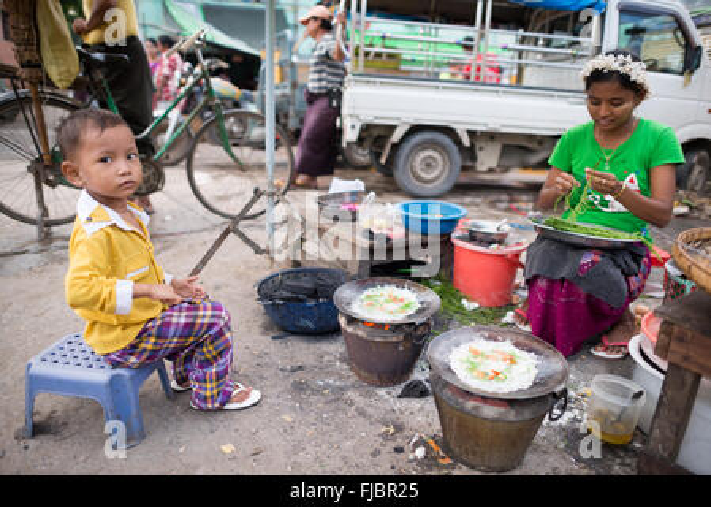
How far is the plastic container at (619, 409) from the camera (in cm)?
204.1
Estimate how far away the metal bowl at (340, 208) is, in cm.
355.1
